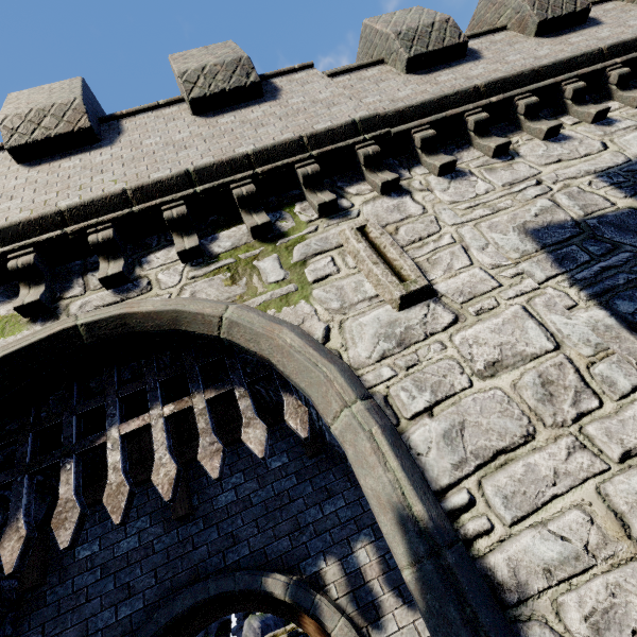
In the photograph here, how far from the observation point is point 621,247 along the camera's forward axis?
13.3ft

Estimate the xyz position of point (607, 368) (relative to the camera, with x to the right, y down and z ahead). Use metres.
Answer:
(2.69, 0.47, 3.13)

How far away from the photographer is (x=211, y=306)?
3.76 metres

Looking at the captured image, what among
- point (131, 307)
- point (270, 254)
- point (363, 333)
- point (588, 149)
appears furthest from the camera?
point (588, 149)

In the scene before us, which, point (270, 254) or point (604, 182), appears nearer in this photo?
point (270, 254)

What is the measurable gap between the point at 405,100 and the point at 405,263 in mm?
3631

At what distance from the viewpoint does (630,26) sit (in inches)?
273

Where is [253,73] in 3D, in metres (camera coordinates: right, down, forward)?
(-1.19, -4.45, 6.27)

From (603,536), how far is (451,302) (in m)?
2.29

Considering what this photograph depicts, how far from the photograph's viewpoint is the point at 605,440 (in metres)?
2.77

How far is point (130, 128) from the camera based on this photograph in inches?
243

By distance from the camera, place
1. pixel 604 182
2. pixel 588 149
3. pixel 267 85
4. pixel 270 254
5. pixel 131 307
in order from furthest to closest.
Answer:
pixel 267 85
pixel 588 149
pixel 604 182
pixel 270 254
pixel 131 307

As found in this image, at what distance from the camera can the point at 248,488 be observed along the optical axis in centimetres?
516

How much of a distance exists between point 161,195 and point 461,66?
6.02 metres

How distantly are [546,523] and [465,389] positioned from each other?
1135 millimetres

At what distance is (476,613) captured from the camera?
2.04 metres

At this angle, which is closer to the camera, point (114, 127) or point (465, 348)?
point (465, 348)

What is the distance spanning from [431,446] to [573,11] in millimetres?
9389

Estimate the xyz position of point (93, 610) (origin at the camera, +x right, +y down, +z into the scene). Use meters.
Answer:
(-2.97, 3.87, 4.43)

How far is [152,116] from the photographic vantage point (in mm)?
6413

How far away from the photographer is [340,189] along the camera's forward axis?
5.28 metres

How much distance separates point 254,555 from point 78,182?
6024mm
